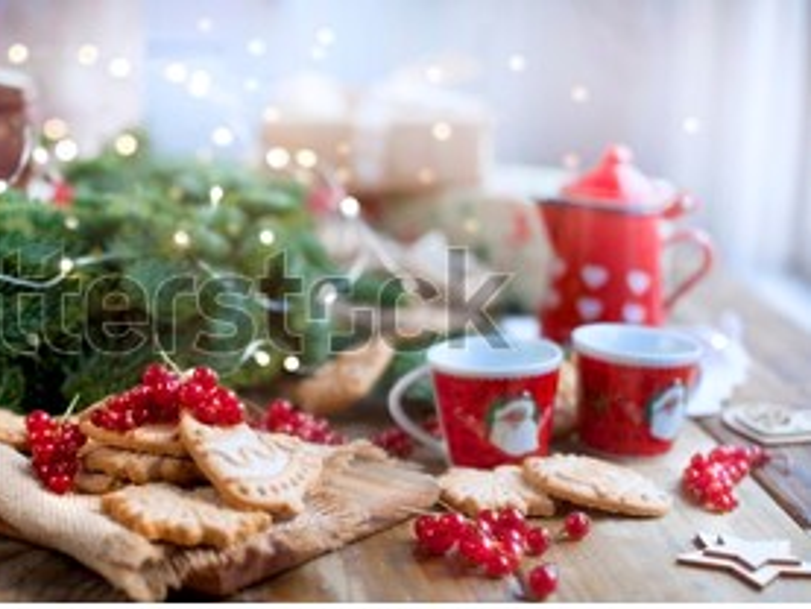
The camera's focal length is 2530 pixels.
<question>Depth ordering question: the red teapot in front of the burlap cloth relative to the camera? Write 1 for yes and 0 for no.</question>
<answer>0</answer>
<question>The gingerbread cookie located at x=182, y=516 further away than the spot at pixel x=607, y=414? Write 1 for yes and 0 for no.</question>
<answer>0</answer>
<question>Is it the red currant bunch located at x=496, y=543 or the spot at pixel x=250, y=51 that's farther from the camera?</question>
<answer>The spot at pixel x=250, y=51</answer>
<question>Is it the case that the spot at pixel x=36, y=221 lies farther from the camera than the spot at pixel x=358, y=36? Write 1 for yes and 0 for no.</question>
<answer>0</answer>
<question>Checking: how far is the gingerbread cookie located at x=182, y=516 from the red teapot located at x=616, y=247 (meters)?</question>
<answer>Approx. 0.4 metres</answer>
